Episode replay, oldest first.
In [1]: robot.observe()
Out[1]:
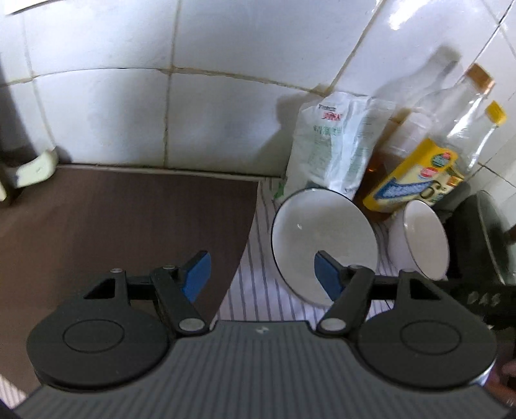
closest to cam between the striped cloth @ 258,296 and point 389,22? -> It's point 389,22.
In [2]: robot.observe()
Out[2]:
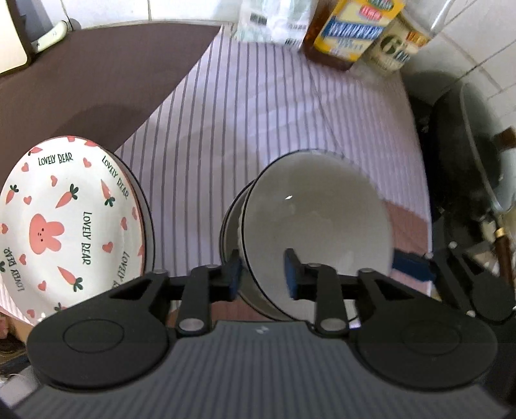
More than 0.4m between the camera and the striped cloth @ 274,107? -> No
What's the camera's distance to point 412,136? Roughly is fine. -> 0.34m from the camera.
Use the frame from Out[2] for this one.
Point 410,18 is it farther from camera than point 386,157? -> No
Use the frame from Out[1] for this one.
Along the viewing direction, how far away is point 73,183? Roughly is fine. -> The camera is 0.22m from point 73,183.
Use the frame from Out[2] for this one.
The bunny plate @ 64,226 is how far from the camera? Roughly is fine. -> Approximately 0.18m.
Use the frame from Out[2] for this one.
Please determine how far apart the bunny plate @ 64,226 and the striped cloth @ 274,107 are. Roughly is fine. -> ~0.28m
